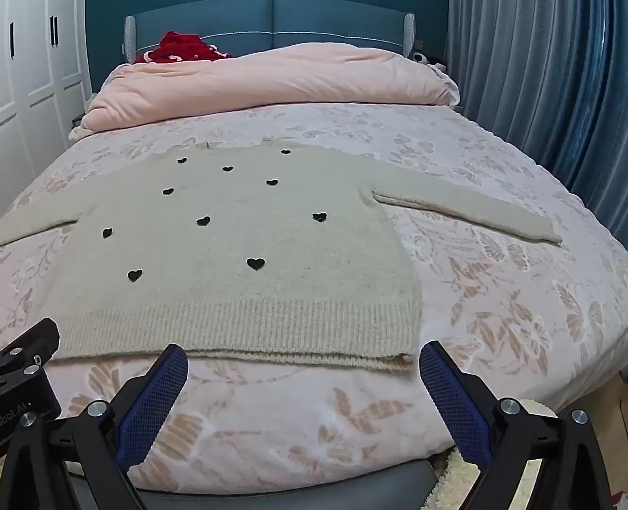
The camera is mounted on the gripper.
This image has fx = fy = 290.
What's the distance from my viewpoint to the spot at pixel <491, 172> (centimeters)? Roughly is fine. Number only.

67

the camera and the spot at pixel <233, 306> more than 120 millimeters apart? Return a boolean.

true

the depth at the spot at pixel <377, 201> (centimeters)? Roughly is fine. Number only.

48

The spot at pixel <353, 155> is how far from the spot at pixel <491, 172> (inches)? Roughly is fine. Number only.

16

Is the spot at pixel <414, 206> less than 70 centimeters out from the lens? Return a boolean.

true

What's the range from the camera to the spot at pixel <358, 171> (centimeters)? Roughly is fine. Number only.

54

